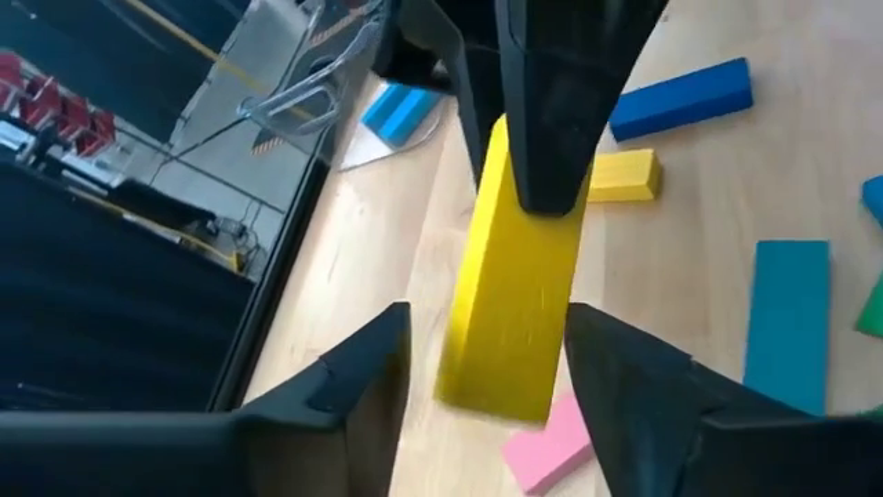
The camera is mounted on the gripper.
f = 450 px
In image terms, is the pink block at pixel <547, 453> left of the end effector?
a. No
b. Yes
a. No

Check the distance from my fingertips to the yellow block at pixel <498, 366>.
0.4 inches

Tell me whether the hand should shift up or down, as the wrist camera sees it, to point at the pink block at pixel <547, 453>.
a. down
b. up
a. down

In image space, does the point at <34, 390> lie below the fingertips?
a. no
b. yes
b. yes

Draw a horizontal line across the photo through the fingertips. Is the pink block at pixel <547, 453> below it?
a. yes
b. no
a. yes

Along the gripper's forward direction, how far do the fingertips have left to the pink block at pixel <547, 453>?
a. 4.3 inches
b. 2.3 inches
b. 2.3 inches

